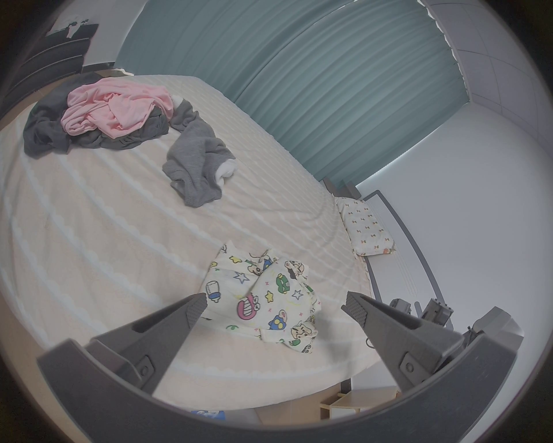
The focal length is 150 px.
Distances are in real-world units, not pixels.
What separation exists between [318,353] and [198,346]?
1.072 ft

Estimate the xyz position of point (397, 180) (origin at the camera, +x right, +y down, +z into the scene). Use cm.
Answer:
(132.5, -44.9, 130.6)

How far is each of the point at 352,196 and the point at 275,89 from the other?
135.7cm

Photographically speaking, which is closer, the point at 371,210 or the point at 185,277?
the point at 185,277

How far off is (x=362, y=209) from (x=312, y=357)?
1356 mm

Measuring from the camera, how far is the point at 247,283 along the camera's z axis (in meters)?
0.247

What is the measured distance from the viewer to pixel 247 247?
1.191ft

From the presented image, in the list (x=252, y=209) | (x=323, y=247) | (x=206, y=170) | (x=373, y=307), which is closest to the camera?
(x=373, y=307)

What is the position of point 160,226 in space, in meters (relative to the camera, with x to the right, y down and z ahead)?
(-0.212, 0.010, 0.234)

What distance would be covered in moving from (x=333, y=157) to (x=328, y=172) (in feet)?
0.715

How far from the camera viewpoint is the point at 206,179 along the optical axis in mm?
342

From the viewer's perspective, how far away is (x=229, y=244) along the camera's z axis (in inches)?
11.46

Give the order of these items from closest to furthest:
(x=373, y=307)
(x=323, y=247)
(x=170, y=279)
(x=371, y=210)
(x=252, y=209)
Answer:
(x=373, y=307) < (x=170, y=279) < (x=252, y=209) < (x=323, y=247) < (x=371, y=210)

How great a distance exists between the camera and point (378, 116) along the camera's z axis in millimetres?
1158

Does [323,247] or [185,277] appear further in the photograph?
[323,247]

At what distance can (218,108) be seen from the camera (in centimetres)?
70.3

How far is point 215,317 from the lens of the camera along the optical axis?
20.4 cm

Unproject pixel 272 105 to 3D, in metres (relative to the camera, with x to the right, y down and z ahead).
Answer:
(-0.029, -1.094, 1.187)

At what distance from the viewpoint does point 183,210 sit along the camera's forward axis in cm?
28.5

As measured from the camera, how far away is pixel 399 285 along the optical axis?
2.802ft

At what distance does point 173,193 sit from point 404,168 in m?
2.017

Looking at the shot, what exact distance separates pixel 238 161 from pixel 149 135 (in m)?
0.317

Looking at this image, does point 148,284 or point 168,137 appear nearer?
point 148,284
